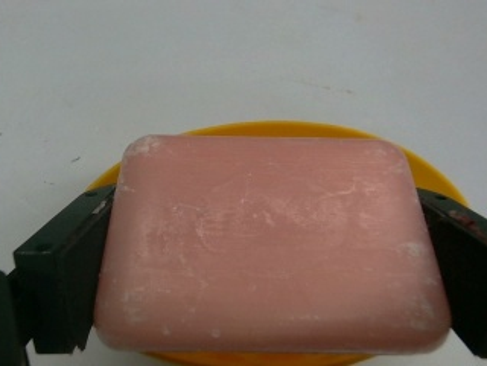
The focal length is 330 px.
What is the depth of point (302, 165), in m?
0.081
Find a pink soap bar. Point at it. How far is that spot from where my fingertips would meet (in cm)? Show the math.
Where the fingertips would meet: pixel (255, 205), depth: about 11.4 cm
Pink soap bar: pixel (270, 255), depth: about 7.1 cm
Forward = object depth - fingertip depth = 7.1 - 11.4 = -4.3 cm
Right of the fingertips: about 0.0 cm
Down from the fingertips: about 0.8 cm
Straight-line distance = sqrt(forward^2 + right^2 + down^2) = sqrt((-4.3)^2 + 0.0^2 + 0.8^2) = 4.4 cm
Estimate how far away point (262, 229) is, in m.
0.074
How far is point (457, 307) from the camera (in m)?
0.072
